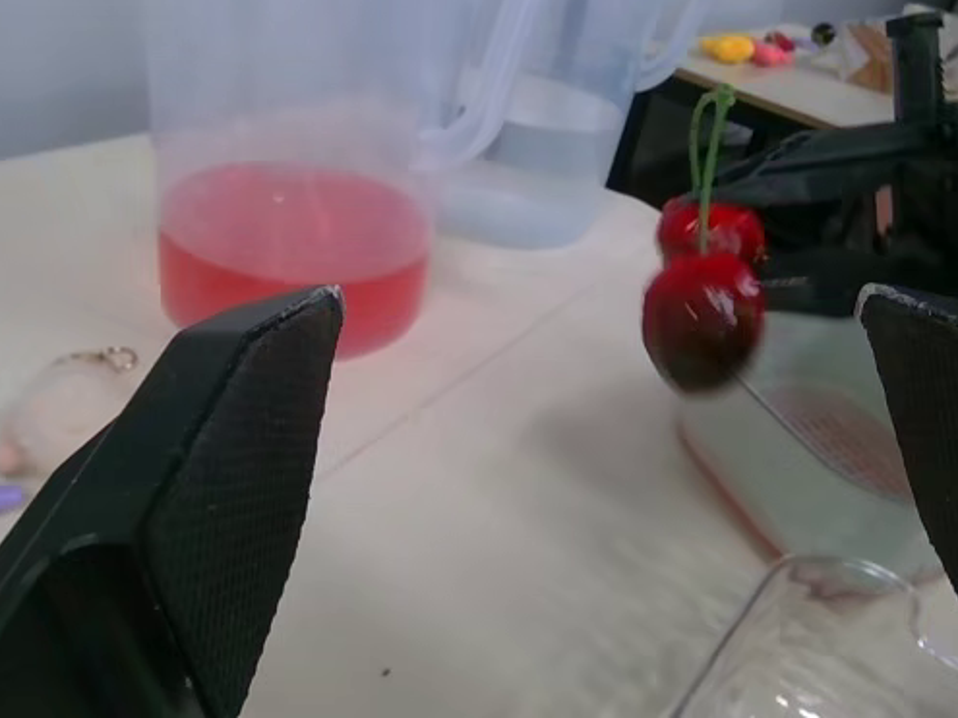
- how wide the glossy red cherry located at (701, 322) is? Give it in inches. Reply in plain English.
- It's about 1.0 inches across.
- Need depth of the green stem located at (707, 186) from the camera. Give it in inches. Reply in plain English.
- Roughly 7.2 inches from the viewpoint.
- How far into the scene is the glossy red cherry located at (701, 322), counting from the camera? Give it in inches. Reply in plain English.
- Looks like 6.1 inches.
